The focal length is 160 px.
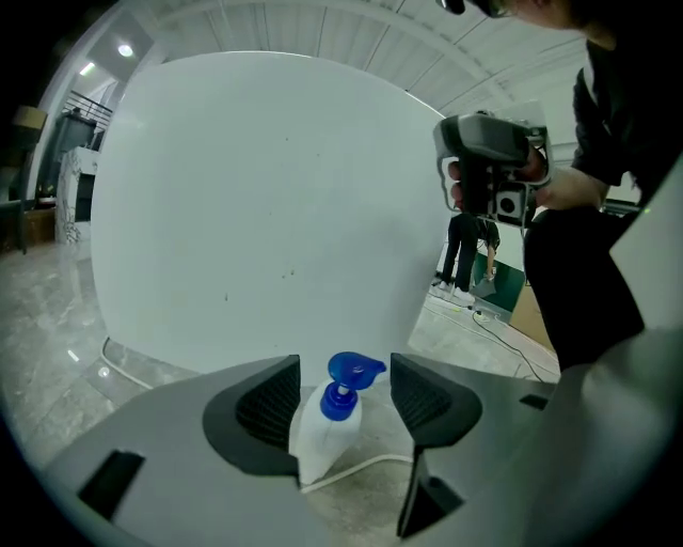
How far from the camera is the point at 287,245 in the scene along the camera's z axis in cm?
20.3

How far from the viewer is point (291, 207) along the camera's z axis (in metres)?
0.189

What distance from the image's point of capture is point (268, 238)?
191 mm

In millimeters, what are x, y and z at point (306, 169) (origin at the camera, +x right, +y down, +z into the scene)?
(-47, -133, 180)

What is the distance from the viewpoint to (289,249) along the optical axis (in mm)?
207

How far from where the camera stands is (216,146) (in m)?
0.136

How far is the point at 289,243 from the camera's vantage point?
203 mm

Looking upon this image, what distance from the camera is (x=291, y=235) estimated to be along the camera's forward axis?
0.201 m

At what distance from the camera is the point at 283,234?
19.6 centimetres

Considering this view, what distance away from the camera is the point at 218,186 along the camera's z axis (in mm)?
152

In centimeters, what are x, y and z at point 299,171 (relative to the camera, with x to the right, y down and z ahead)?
(-5.6, -13.0, 17.8)
